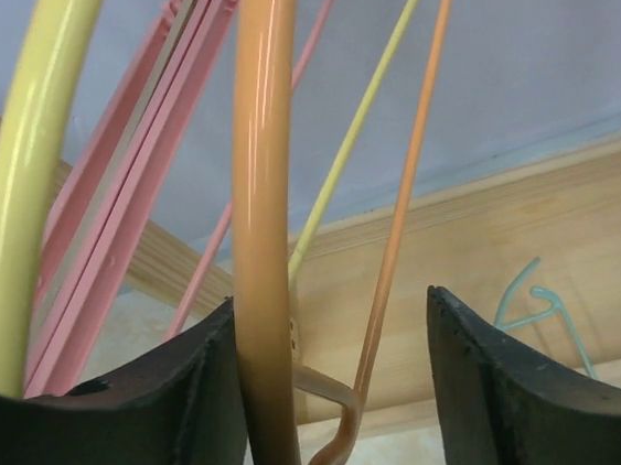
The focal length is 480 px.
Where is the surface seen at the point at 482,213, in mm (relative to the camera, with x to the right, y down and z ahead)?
(203, -23, 549)

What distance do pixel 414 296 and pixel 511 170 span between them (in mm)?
178

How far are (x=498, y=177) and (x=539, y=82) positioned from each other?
0.403 feet

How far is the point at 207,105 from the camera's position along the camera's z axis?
1.667 feet

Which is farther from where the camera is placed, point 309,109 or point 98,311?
point 309,109

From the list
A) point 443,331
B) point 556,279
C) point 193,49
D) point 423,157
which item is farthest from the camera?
point 423,157

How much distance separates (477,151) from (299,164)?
0.231 meters

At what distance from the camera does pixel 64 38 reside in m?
0.072

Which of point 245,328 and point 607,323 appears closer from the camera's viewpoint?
point 245,328

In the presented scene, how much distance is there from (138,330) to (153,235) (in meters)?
0.374

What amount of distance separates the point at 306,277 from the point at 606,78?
427mm

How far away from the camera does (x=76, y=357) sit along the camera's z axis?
20.0cm

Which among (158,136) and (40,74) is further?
(158,136)

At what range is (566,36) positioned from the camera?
0.479 m

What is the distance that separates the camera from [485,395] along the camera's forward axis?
0.280 ft

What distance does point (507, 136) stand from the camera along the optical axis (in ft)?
1.934

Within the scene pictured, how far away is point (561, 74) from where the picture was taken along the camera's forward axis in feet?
1.702

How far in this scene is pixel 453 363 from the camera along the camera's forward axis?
4.35 inches

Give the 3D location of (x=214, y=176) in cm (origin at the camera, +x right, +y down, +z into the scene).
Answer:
(-11.7, -6.8, 59.6)

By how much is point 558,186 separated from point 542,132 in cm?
10.1

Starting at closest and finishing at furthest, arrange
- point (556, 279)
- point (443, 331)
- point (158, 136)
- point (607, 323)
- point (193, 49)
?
point (443, 331) < point (158, 136) < point (193, 49) < point (607, 323) < point (556, 279)

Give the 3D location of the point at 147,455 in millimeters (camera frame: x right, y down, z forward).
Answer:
(-21, 29, 64)

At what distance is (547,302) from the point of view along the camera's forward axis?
1.566 feet
